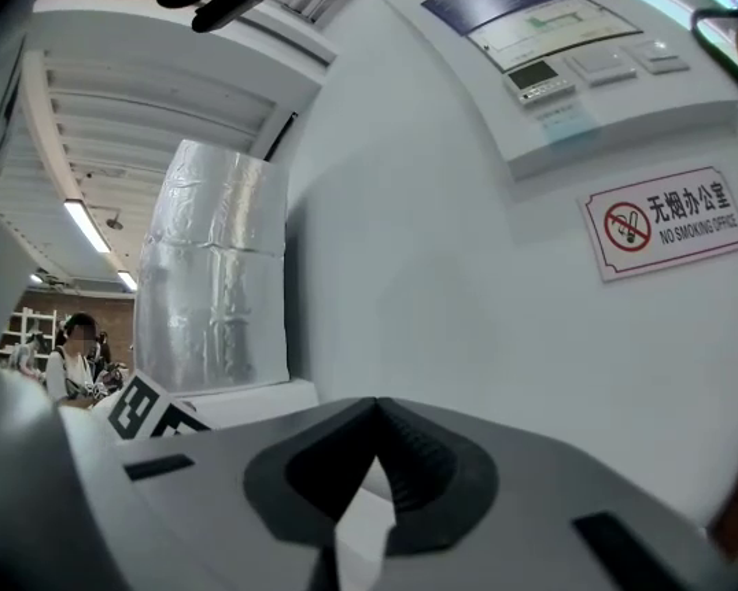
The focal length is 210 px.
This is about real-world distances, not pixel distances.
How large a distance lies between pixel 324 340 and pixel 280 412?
0.20m

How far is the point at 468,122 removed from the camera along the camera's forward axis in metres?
0.29

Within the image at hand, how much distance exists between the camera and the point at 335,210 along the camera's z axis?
0.56 m

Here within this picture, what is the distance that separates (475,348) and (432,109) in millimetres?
488

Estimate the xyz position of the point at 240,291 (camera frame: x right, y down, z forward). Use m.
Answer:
(-0.318, -0.010, 0.468)

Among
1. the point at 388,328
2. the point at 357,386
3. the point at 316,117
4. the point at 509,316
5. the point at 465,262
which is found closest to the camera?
the point at 509,316

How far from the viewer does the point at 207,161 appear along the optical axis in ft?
1.46

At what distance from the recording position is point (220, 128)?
111.0 cm

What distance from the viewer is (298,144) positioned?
88.1cm

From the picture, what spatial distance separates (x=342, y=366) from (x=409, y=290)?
249 millimetres

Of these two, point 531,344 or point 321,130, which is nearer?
point 531,344

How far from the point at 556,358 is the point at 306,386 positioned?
19.53 inches

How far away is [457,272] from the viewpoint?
307 millimetres

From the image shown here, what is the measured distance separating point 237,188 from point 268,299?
0.34 meters

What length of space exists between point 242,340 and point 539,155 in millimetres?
657

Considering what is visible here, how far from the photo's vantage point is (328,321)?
1.736ft

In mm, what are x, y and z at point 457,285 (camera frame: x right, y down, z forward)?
(137, -15, 305)

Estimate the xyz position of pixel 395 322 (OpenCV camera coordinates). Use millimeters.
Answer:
(50, 51, 381)

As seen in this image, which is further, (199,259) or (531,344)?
(199,259)

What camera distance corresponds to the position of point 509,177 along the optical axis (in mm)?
252

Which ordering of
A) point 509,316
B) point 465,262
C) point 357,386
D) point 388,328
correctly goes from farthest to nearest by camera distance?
point 357,386, point 388,328, point 465,262, point 509,316

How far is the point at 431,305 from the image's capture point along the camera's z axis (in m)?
0.33

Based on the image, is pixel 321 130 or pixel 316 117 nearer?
pixel 321 130
